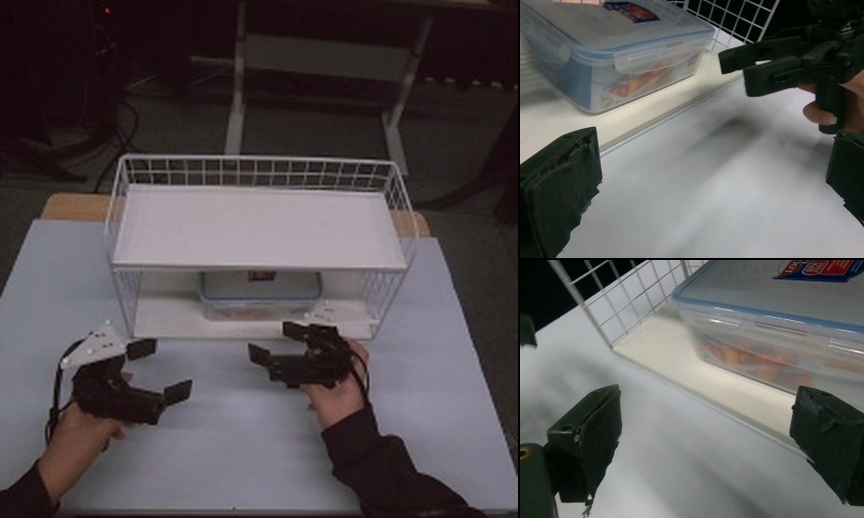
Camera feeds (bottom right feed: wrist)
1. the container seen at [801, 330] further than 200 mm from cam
no
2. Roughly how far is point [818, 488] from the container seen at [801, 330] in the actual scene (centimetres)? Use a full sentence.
Between point [818, 488] and the container seen at [801, 330], the distance is 9.5 cm.
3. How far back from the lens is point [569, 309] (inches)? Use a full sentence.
The range from the camera to point [569, 309] is 19.7 in.
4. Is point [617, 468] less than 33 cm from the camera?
yes
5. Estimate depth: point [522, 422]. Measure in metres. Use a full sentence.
Seen from the camera, point [522, 422] lies at a depth of 0.257 m.
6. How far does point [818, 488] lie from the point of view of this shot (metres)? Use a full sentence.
Looking through the camera, point [818, 488] is about 0.144 m away.
